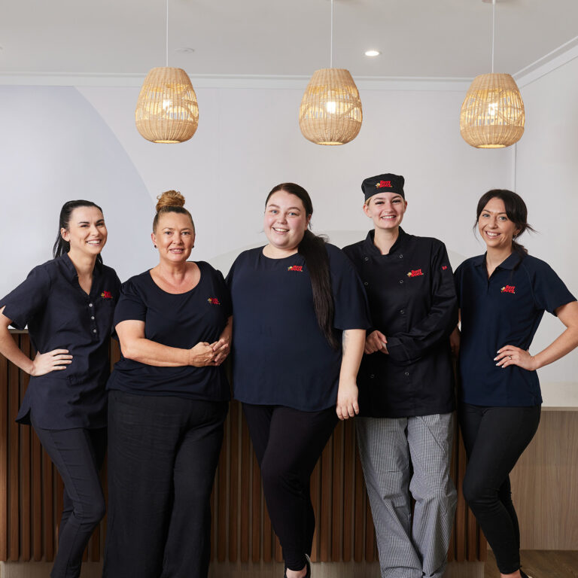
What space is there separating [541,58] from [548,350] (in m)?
3.59

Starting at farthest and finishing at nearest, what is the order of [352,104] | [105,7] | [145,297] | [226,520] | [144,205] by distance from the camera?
[144,205] > [105,7] > [352,104] > [226,520] > [145,297]

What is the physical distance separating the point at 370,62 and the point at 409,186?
120 centimetres

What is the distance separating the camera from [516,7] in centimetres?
400

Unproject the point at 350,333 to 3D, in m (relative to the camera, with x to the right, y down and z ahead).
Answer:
(0.21, 0.15, 2.11)

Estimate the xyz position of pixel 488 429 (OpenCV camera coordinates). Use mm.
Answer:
(715, 504, 2238)

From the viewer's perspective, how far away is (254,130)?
18.9 feet

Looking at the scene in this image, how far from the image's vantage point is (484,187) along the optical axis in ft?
19.2

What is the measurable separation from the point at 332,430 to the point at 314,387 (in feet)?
0.67

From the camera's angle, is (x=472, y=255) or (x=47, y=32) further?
(x=472, y=255)

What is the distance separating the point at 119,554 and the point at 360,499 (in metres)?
0.97

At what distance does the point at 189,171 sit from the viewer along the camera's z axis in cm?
574

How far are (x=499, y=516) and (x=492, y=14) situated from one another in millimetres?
3267

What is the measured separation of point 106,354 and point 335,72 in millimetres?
1794

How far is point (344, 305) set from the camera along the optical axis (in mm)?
2115

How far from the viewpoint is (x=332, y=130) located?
127 inches

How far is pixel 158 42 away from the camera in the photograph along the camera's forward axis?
4.73 metres

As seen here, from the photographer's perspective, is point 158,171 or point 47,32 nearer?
point 47,32

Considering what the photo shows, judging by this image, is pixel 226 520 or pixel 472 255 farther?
pixel 472 255

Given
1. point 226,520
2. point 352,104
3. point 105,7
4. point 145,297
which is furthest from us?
point 105,7

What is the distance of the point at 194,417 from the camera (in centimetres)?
213

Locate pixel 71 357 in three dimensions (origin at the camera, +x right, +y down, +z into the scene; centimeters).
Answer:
(-77, 24, 222)

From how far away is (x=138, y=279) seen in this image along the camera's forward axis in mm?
2191
